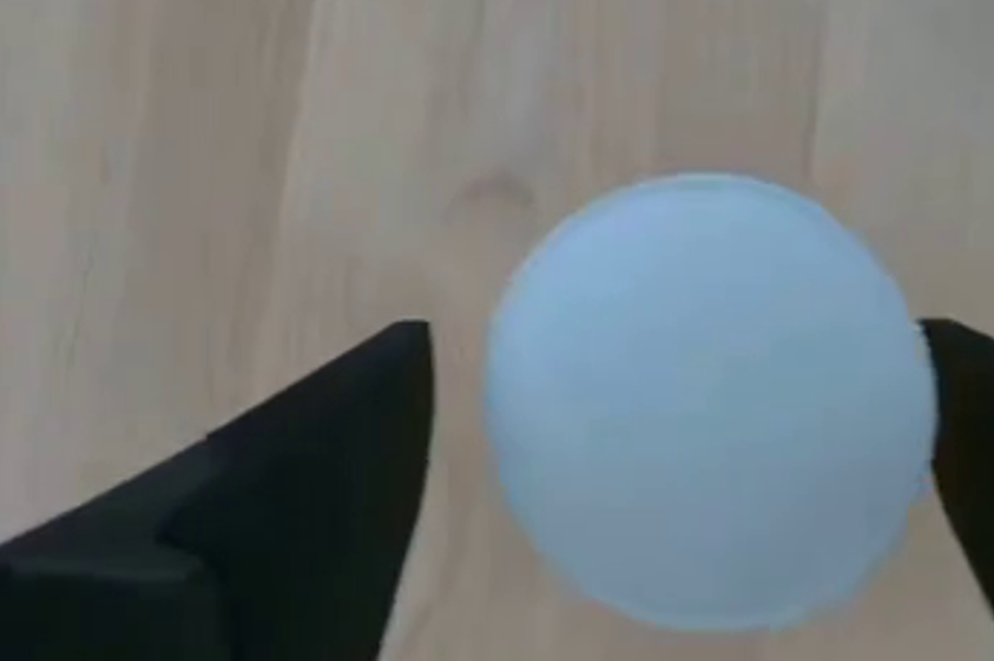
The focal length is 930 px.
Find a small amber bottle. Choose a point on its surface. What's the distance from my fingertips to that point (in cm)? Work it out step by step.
Where the fingertips would meet: pixel (680, 367), depth: about 11.0 cm
Small amber bottle: pixel (713, 395), depth: about 8.8 cm
Forward = object depth - fingertip depth = 8.8 - 11.0 = -2.2 cm
Right of the fingertips: about 0.1 cm
Down from the fingertips: about -0.1 cm
Distance = sqrt(forward^2 + right^2 + down^2) = sqrt((-2.2)^2 + 0.1^2 + (-0.1)^2) = 2.2 cm
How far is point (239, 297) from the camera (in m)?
0.17
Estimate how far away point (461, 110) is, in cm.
16.5
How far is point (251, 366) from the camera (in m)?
0.16
